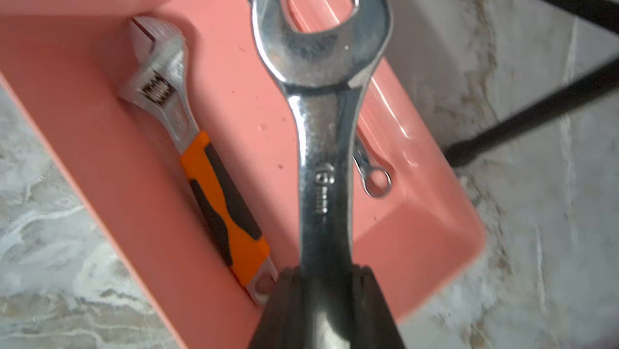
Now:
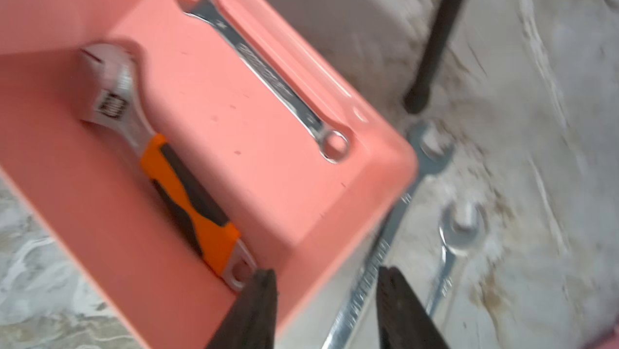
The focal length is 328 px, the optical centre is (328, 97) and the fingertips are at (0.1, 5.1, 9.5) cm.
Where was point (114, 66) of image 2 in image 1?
[168, 48]
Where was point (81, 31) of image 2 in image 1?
[136, 1]
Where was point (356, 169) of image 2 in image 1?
[390, 206]
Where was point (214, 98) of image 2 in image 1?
[267, 106]
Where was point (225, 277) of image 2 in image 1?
[249, 288]
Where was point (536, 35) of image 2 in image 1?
[567, 119]
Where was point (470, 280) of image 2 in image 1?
[464, 321]
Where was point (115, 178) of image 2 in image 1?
[147, 165]
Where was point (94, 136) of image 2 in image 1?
[129, 116]
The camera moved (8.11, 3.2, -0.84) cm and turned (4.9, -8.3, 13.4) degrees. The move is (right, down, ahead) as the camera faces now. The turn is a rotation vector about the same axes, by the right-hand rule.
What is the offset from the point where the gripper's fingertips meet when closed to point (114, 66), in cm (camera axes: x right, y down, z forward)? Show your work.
Same point in image 1: (168, 48)
Lens distortion: small
With the camera's turn undone = (168, 48) rotated by (-4.9, 8.3, -13.4) degrees = (220, 109)
Shift in x = 220 - 114 = 106 px
Pixels from centre = 220 - 328 = -108 px
Depth = (focal length × move right - pixels from centre × move ahead) / shift = (328 × 8.11 - (-108) × (-0.84)) / 106 = (2660.08 - 90.72) / 106 = 2569.36 / 106 = 24.2 cm
Right of the camera = (x - centre x) × depth / focal length = (114 - 328) × 24.2 / 328 = -15.8 cm
Down from the camera = (y - centre y) × depth / focal length = (66 - 97) × 24.2 / 328 = -2.3 cm
Offset = (right, down, depth) - fingertips = (-15.8, -2.3, 24.2) - (0.1, 5.1, 9.5) = (-15.9, -7.4, 14.7) cm
Between the fingers? no
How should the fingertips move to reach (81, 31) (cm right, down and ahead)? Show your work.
Same point in image 1: (136, 1)
Lens distortion: small
With the camera's turn undone = (136, 1) rotated by (-4.9, 8.3, -13.4) degrees = (185, 74)
Shift in x = 185 - 81 = 104 px
Pixels from centre = 185 - 328 = -143 px
Depth = (focal length × move right - pixels from centre × move ahead) / shift = (328 × 8.11 - (-143) × (-0.84)) / 104 = (2660.08 - 120.12) / 104 = 2539.96 / 104 = 24.4 cm
Right of the camera ≈ -18.4 cm
Down from the camera ≈ -4.6 cm
Offset = (right, down, depth) - fingertips = (-18.4, -4.6, 24.4) - (0.1, 5.1, 9.5) = (-18.5, -9.7, 14.9) cm
Between the fingers? no
